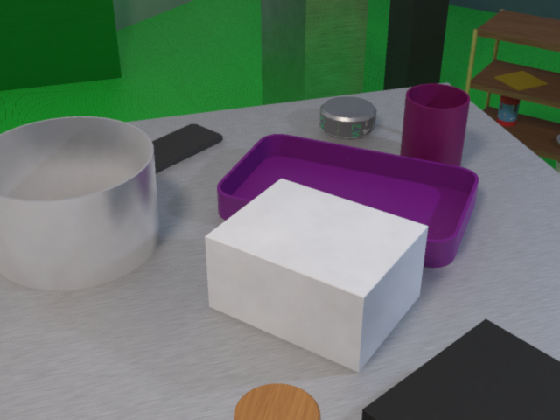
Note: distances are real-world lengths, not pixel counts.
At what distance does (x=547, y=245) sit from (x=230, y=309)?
1.277 feet

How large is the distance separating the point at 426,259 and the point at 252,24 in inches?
136.66

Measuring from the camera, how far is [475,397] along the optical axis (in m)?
0.630

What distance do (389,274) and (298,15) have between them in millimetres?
1597

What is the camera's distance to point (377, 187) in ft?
3.339

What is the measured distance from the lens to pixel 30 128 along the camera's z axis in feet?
3.034

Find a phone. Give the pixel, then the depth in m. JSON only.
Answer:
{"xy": [183, 145], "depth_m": 1.108}

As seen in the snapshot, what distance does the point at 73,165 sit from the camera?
0.971 metres

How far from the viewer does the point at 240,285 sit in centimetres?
76.9

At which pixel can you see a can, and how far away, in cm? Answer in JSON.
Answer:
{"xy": [347, 117], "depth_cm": 112.5}

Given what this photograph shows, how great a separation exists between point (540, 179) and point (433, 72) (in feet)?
5.817

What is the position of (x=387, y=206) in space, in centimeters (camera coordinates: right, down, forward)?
(13.6, -0.5, 97.9)

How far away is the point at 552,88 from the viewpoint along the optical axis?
1.974 m

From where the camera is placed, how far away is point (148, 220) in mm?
867

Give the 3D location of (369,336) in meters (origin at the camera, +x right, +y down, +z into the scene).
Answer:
(0.085, 0.119, 0.727)

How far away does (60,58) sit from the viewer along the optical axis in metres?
3.395

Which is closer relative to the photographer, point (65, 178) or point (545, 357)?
point (545, 357)

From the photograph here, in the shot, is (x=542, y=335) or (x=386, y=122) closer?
(x=542, y=335)

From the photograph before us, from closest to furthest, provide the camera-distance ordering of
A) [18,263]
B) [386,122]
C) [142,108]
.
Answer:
[18,263], [386,122], [142,108]
